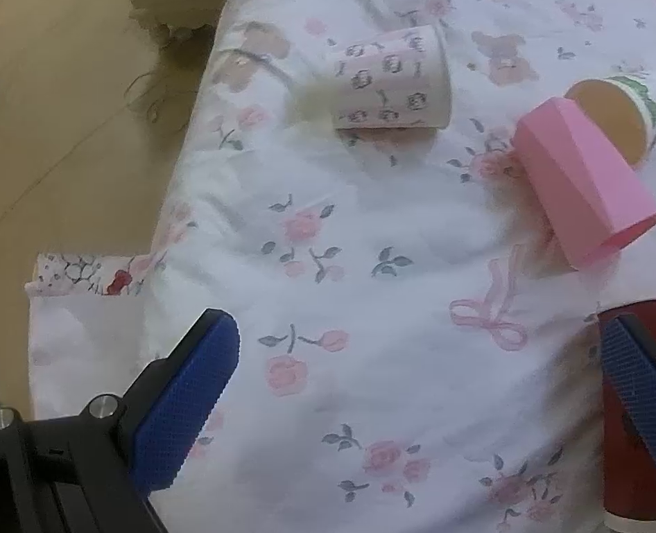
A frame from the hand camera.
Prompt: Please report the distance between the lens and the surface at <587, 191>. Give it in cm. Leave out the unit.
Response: 19.6

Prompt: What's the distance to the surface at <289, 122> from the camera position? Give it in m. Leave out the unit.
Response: 0.261

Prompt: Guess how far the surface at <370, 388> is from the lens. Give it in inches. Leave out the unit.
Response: 8.4

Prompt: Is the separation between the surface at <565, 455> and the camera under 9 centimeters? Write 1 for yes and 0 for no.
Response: 0

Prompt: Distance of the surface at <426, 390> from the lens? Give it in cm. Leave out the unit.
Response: 21.5

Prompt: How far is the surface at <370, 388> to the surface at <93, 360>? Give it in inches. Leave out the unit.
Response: 20.0

